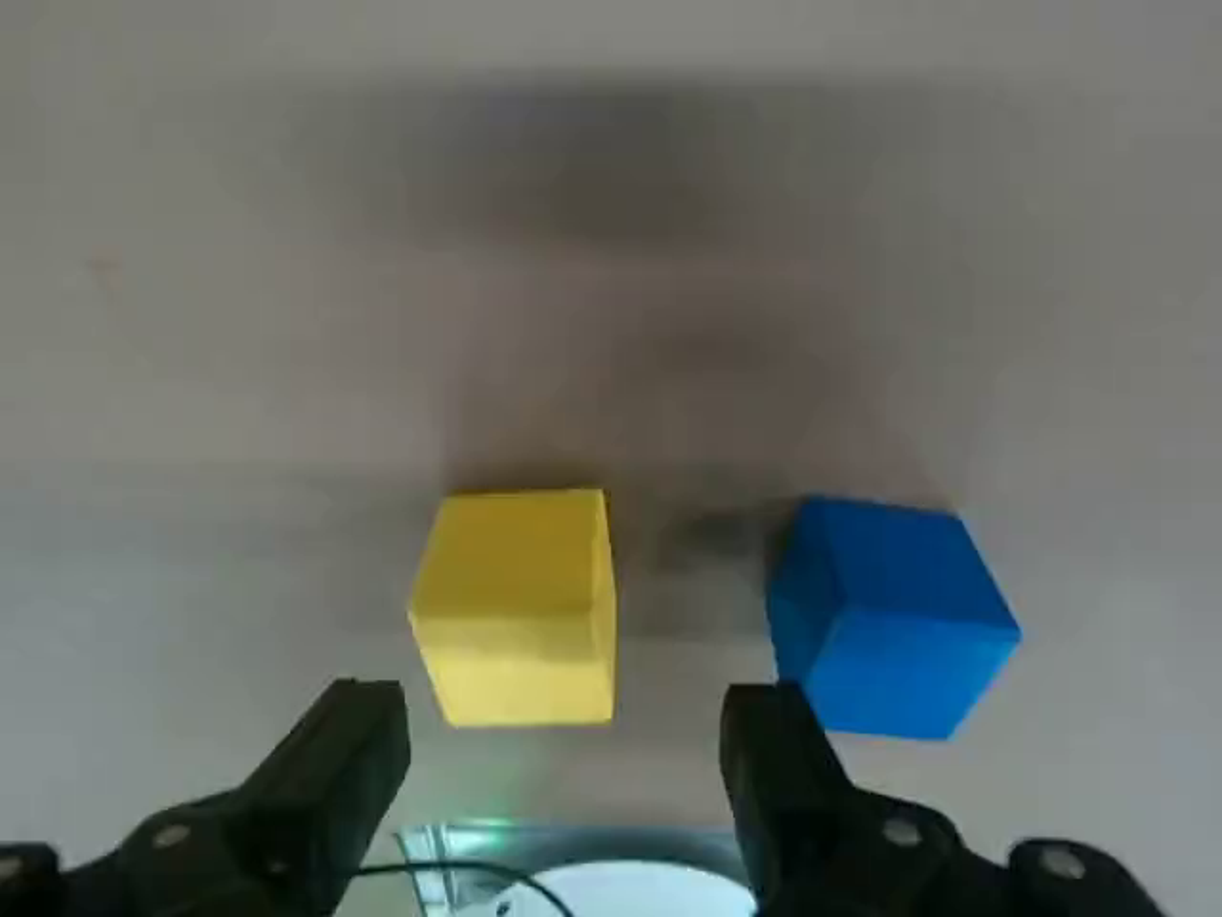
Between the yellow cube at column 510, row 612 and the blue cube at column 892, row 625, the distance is 9.5 cm.
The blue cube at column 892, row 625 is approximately 7.3 cm in width.
